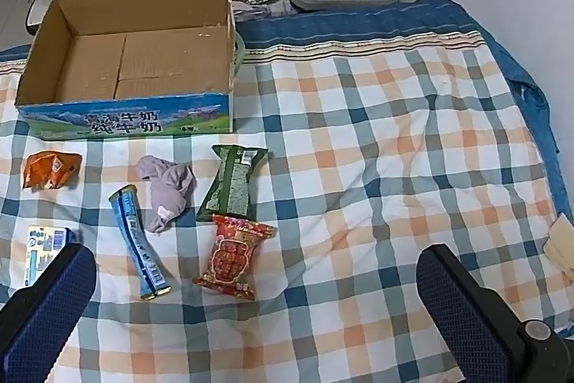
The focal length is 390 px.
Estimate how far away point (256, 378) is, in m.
0.44
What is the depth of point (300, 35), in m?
0.73
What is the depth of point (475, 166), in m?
0.60
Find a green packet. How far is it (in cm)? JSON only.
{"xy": [226, 198], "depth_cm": 54.6}
